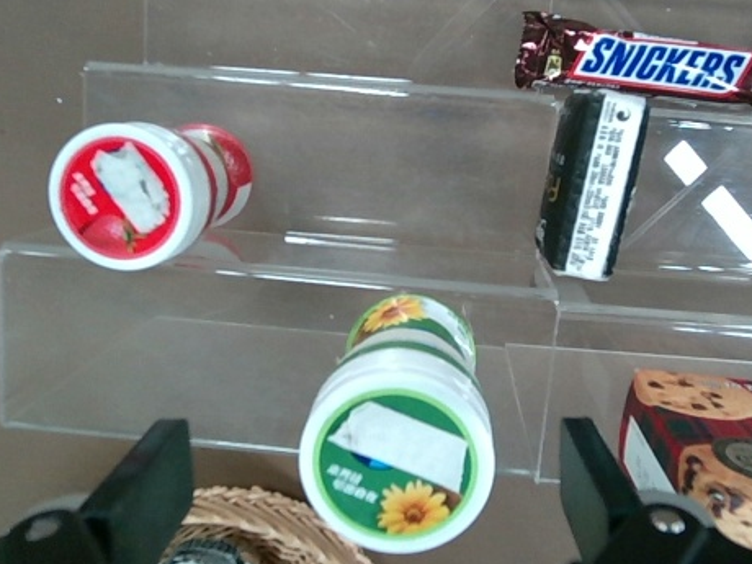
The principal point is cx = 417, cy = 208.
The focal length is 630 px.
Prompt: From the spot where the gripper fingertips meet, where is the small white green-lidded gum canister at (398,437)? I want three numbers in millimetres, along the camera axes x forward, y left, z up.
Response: (18, -4, -10)

